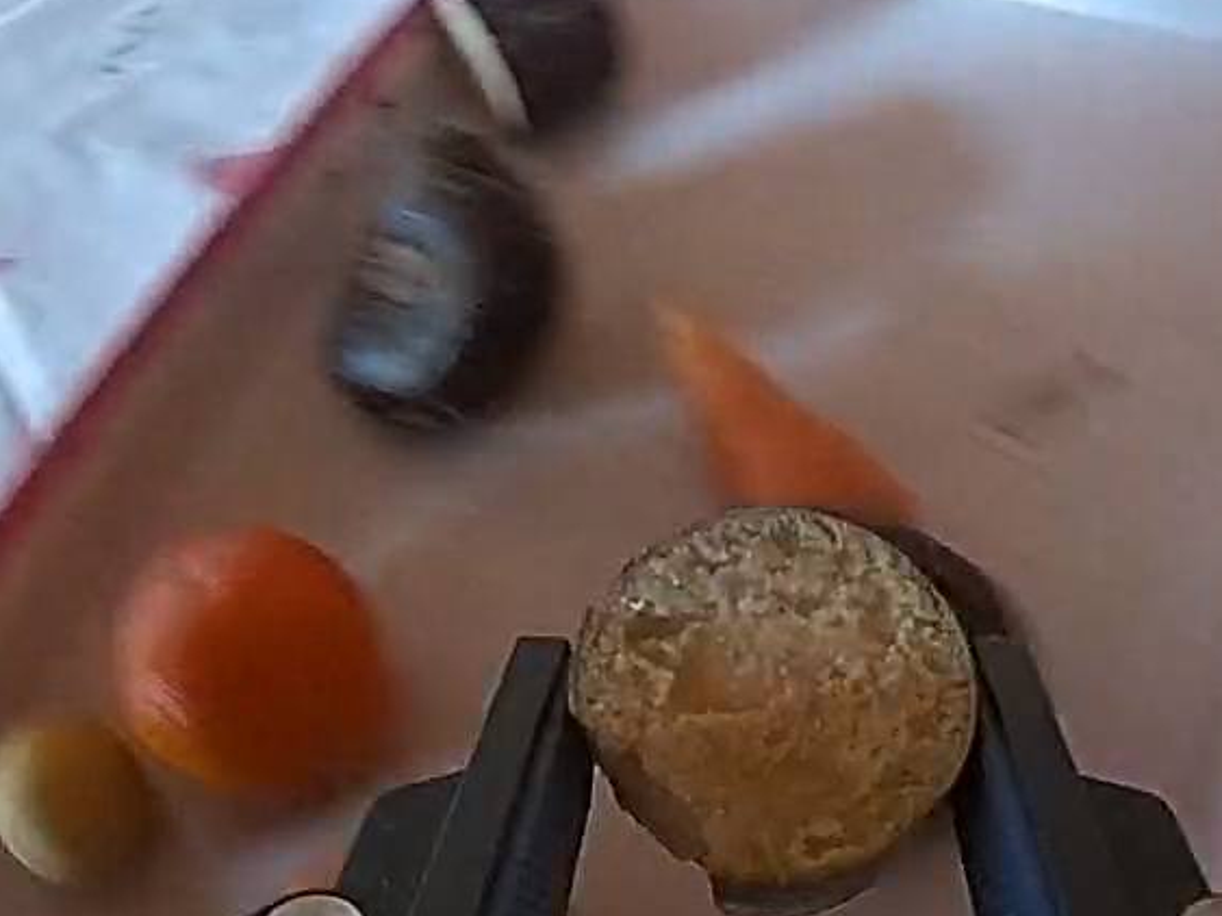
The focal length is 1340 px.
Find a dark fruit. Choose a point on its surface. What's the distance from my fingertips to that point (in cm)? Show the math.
Where the fingertips would meet: pixel (775, 687), depth: about 12.9 cm
Dark fruit: pixel (450, 287), depth: about 20.9 cm
Ahead = object depth - fingertip depth = 20.9 - 12.9 = 8.0 cm
Right of the fingertips: about -5.1 cm
Down from the fingertips: about -4.2 cm
Distance = sqrt(ahead^2 + right^2 + down^2) = sqrt(8.0^2 + (-5.1)^2 + (-4.2)^2) = 10.4 cm
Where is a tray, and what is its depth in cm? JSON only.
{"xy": [1016, 161], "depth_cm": 25.5}
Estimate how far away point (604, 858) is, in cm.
17.5
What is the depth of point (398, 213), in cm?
22.2
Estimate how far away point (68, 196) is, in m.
0.285
